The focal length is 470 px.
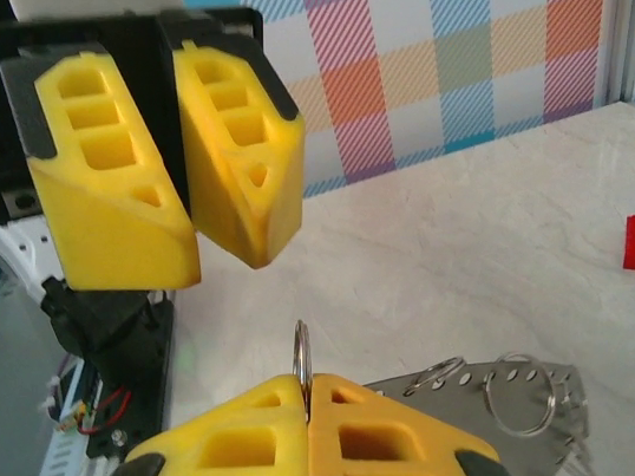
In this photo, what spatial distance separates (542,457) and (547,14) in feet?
2.08

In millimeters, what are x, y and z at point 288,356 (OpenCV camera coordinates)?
(-30, 120, 474)

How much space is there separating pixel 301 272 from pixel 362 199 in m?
0.17

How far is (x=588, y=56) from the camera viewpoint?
2.427ft

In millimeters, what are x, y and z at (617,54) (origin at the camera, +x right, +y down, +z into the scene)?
(467, -285, 727)

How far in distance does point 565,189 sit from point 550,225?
0.08 meters

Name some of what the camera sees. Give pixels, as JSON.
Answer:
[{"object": "small split ring", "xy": [301, 351]}, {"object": "keyring", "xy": [495, 398]}]

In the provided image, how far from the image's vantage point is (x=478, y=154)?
0.70 m

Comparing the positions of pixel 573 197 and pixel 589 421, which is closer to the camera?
pixel 589 421

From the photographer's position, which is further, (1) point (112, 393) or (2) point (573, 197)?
(2) point (573, 197)

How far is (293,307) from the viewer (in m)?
0.53

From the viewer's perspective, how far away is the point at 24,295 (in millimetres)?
684

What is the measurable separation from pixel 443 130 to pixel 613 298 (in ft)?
1.33

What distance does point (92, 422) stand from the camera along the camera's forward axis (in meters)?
0.45

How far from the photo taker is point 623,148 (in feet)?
2.05

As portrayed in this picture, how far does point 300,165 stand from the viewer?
11.4 centimetres

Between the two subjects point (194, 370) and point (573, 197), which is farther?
point (573, 197)

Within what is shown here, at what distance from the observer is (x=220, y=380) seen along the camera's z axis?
0.47m
